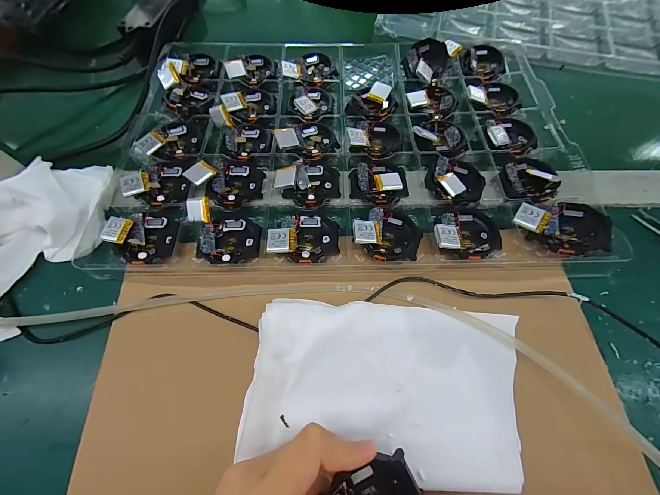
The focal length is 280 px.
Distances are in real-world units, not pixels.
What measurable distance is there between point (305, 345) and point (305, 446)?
0.244ft

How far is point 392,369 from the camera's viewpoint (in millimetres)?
204

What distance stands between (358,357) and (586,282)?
0.687 ft

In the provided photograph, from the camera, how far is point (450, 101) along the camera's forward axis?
1.030ft

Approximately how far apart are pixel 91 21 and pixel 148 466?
0.65 meters

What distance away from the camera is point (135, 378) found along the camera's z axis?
0.21 m

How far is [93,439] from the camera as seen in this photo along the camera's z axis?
189mm

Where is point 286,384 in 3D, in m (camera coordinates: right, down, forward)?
(-0.030, 0.096, 0.199)

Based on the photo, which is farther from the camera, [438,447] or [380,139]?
[380,139]

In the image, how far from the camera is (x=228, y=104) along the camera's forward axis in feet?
1.03

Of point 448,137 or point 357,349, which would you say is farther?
point 448,137

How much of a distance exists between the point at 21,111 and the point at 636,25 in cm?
88.7

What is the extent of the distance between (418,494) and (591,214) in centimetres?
24.6

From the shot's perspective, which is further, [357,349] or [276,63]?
[276,63]

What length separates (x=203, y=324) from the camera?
226mm

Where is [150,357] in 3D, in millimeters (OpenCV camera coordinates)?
(-135, 83, 213)

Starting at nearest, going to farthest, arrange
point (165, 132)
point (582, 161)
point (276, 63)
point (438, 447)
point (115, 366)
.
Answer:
point (438, 447) < point (115, 366) < point (582, 161) < point (165, 132) < point (276, 63)

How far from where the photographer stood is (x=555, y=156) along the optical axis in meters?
0.27

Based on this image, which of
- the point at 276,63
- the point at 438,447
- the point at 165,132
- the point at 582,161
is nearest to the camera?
the point at 438,447

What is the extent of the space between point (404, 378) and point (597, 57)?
0.47 m

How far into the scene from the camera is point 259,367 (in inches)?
7.76

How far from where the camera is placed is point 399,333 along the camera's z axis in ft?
0.70

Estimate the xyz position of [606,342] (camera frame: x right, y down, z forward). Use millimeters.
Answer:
(214, 73, 219)
